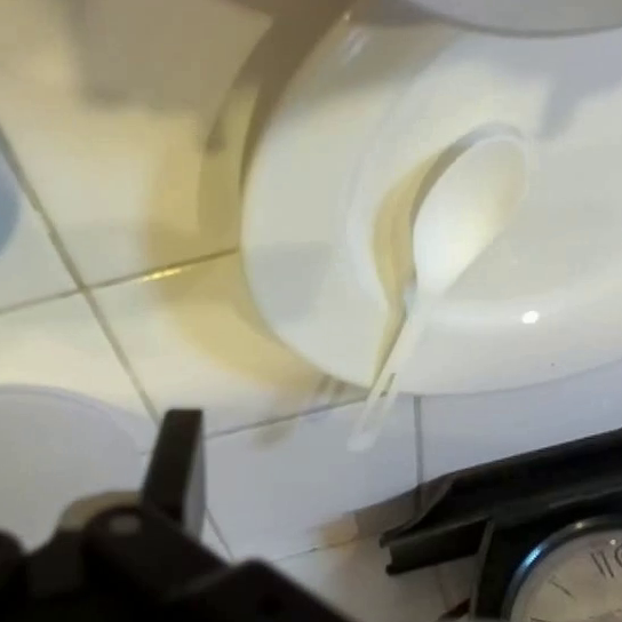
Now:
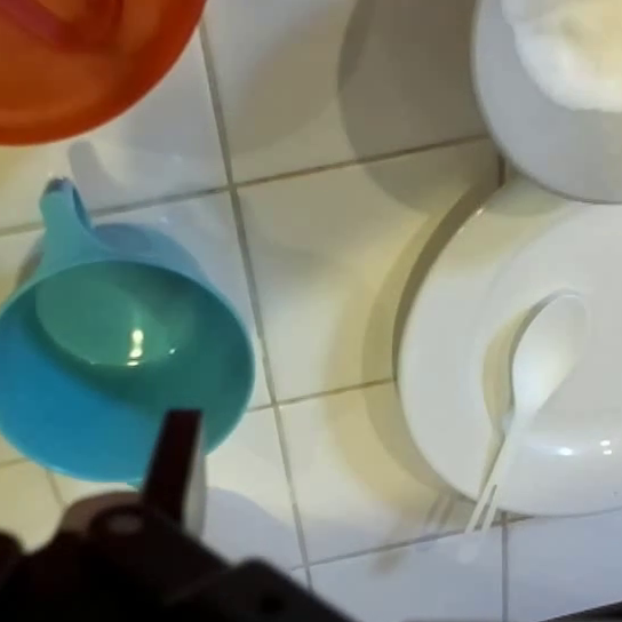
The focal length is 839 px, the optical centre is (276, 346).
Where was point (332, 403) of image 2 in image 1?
[165, 280]
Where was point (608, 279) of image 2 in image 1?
[562, 102]
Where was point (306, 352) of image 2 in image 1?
[114, 223]
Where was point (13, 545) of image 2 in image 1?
on the gripper
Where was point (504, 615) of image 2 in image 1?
[419, 469]
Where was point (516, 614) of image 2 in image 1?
[433, 466]
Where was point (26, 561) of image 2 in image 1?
on the gripper
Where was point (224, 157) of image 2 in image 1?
out of view
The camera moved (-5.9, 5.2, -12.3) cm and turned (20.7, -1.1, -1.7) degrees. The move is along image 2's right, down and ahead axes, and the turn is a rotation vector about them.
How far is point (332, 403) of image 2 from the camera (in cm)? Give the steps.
In image 1: (165, 280)
Lens distortion: small
Corrected for the turn = (165, 280) rotated by (-20.7, 1.1, 1.7) degrees = (175, 586)
Shift in y = 586 - 403 = 183 px
Pixels from centre = 586 - 346 = 240 px
Depth = (focal length * move down - pixels from centre * move ahead) / shift = (839 * 5.2 - 240 * (-12.3)) / 183 = (4362.8 - (-2952)) / 183 = 7314.8 / 183 = 40.0 cm
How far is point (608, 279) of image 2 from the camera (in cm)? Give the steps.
In image 1: (562, 102)
Lens distortion: small
Corrected for the turn = (562, 102) rotated by (-20.7, 1.1, 1.7) degrees = (572, 420)
Shift in y = 420 - 279 = 141 px
Pixels from centre = 420 - 346 = 74 px
Depth = (focal length * move down - pixels from centre * move ahead) / shift = (839 * 5.2 - 74 * (-12.3)) / 141 = (4362.8 - (-910.2)) / 141 = 5273 / 141 = 37.4 cm
